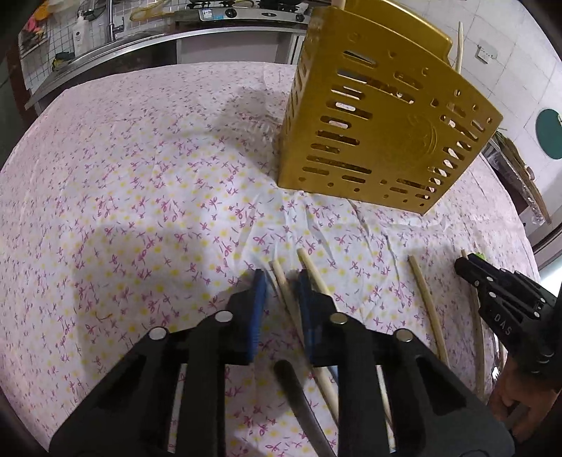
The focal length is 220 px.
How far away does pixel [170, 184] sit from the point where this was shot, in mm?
Approximately 141 millimeters
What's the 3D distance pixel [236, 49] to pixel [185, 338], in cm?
Approximately 108.0 centimeters
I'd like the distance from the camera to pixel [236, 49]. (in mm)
Approximately 732 millimeters
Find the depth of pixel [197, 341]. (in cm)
Approximately 6.4 centimeters
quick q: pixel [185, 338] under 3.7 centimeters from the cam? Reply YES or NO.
NO
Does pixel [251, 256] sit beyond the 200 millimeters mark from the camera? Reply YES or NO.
NO
